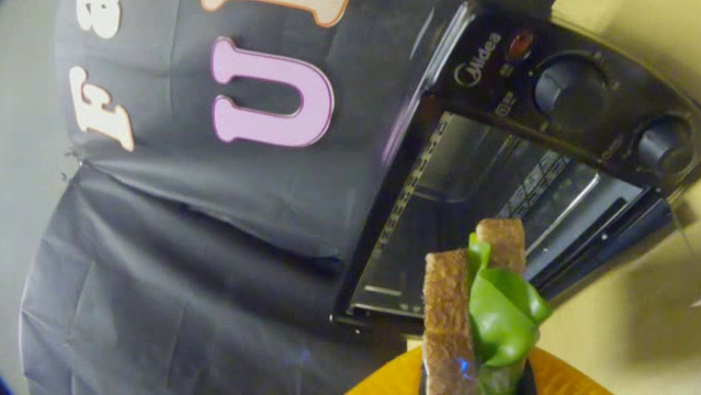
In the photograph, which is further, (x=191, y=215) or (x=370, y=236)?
(x=191, y=215)

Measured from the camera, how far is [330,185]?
36.38 inches

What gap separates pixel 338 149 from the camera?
825mm

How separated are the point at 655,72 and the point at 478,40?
0.087 meters

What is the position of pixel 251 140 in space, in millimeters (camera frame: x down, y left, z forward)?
(-153, 250, 854)

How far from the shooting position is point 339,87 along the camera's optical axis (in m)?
0.689

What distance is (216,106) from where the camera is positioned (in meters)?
0.788

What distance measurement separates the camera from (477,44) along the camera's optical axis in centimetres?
12.9

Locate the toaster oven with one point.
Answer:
(524, 149)

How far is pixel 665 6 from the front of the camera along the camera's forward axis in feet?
0.691

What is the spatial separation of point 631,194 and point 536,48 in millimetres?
138

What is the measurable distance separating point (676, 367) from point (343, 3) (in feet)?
2.277

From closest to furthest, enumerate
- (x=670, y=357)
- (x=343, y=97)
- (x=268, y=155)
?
(x=670, y=357) < (x=343, y=97) < (x=268, y=155)

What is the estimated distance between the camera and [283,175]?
36.47 inches

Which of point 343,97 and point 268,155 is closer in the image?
point 343,97

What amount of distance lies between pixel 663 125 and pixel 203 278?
3.955ft

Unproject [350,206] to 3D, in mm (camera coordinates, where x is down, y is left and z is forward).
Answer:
(28, 1, 968)

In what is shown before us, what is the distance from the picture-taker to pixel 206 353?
3.340 feet
